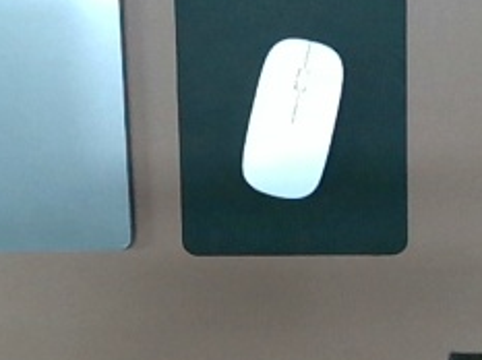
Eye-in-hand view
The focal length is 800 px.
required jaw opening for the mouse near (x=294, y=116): 0.059 meters.
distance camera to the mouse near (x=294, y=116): 0.557 meters.
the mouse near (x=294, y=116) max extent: 0.112 meters.
